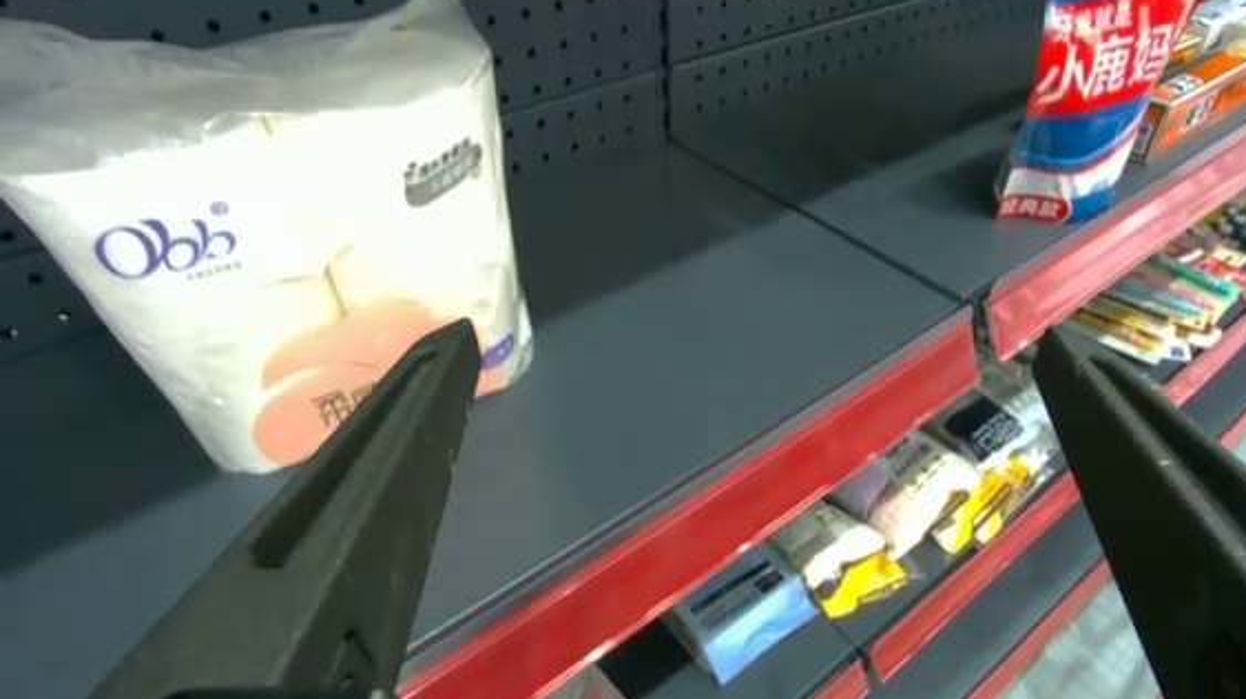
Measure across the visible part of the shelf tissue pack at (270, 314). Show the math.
True size ≈ 18.1 cm
Edge pixels: (244, 44), (285, 464)
Size in the image = √((285 − 244)² + (464 − 44)²) = 422 px
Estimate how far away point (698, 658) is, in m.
0.70
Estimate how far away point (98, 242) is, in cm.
24.8
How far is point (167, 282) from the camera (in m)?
0.27
